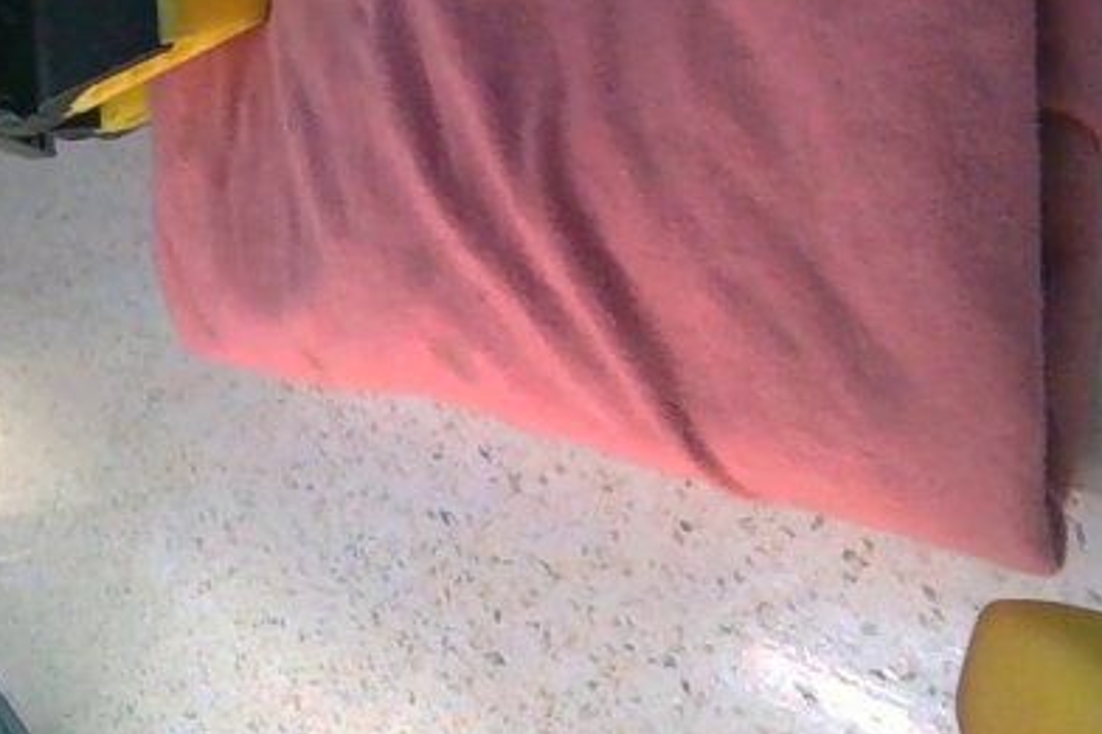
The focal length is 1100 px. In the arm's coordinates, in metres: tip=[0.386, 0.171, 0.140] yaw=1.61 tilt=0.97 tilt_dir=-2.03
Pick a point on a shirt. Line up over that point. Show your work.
Shirt: at (670, 46)
Spot straight below the gripper: (976, 465)
Offset right in the picture ≈ -0.049 m
Offset up in the picture ≈ 0.064 m
Picture right, in the arm's axes = (cos(yaw), sin(yaw)) = (cos(1.61), sin(1.61)) = (-0.039, 0.999)
Picture up, in the arm's axes = (-sin(yaw), cos(yaw)) = (-0.999, -0.039)
Move = offset right * picture right + offset up * picture up = -0.049 * (-0.039, 0.999) + 0.064 * (-0.999, -0.039) = (-0.062, -0.051) m
Goal = tip + move = (0.386, 0.171) + (-0.062, -0.051) = (0.324, 0.120) m
Distance to move = sqrt((-0.062)^2 + (-0.051)^2) = 0.080 m
Lined up to begin with (within 0.02 m)? 0.080 >= 0.02, so no
